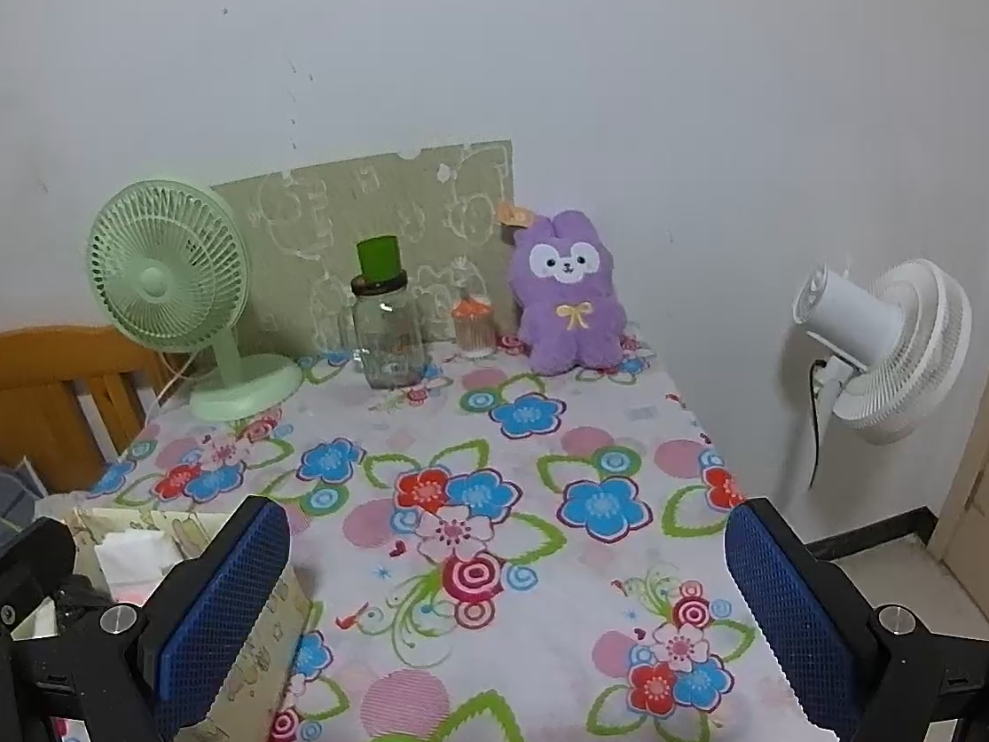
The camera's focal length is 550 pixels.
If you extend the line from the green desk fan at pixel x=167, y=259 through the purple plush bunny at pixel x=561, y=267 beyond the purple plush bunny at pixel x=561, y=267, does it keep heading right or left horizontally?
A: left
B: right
B
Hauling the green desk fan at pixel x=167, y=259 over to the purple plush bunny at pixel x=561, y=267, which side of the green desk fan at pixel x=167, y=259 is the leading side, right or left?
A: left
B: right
B
